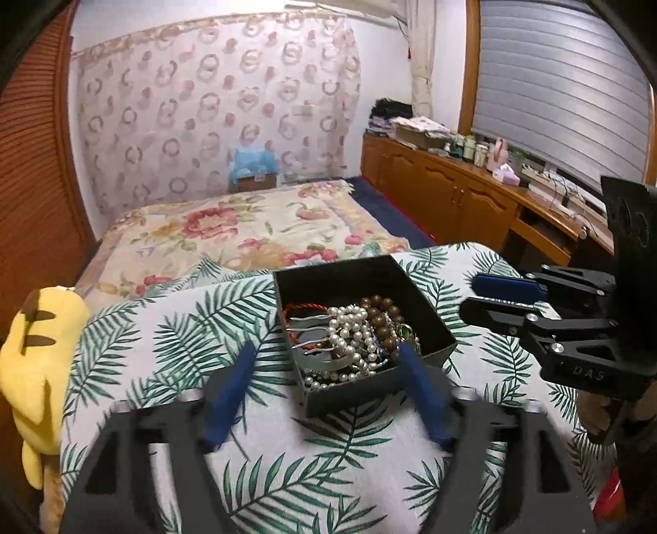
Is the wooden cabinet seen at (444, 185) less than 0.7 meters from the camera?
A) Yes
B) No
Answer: B)
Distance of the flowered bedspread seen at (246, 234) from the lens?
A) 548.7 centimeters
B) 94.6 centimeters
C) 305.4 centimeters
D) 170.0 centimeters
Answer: B)
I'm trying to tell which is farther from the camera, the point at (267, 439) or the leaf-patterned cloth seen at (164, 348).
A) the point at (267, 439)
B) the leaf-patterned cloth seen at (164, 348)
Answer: B)
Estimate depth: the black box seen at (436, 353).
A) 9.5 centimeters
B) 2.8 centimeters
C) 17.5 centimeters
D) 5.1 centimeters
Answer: C)
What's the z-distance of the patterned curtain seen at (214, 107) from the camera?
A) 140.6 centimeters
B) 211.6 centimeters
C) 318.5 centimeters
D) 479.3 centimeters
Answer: A)
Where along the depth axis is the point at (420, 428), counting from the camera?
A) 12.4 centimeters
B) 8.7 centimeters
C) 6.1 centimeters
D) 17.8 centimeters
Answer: D)
